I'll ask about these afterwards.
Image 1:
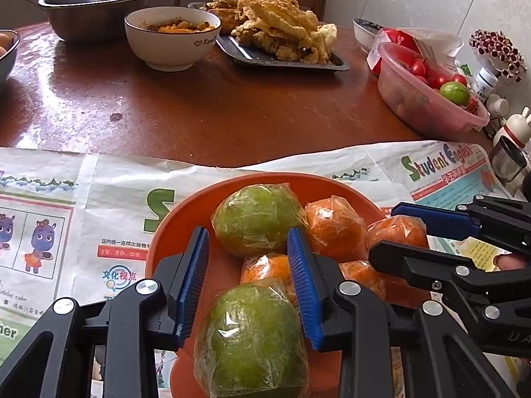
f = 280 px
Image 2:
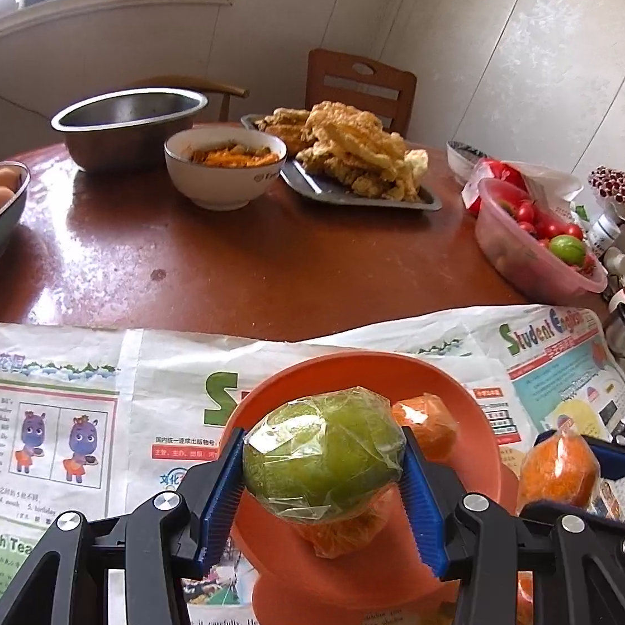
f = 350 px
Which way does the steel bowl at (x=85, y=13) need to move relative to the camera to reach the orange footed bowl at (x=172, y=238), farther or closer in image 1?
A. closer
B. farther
A
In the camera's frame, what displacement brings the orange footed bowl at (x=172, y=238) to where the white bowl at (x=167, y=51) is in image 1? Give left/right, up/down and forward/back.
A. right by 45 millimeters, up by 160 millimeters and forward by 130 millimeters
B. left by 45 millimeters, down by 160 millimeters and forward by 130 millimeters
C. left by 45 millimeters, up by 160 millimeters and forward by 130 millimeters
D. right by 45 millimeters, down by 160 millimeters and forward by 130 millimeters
C
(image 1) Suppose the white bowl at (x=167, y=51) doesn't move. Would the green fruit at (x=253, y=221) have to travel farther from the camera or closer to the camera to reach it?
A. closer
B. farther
B
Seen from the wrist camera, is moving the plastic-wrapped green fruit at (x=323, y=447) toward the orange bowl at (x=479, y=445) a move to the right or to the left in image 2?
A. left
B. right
B
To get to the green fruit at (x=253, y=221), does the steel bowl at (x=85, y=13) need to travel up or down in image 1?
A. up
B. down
B
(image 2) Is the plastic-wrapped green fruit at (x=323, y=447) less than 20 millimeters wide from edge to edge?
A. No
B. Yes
A
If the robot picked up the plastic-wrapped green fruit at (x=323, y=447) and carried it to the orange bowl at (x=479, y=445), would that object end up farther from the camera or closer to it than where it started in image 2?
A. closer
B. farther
B
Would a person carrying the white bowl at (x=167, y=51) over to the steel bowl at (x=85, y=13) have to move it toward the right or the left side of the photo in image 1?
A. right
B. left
B
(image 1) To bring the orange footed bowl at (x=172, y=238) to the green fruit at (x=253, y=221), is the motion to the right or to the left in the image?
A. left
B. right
B
